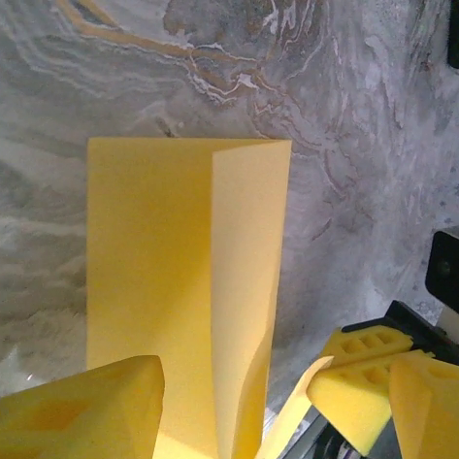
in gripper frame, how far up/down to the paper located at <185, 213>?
3.6 cm up
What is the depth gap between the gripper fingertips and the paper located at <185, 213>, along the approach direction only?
approximately 1.6 cm
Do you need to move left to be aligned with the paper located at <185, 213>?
yes
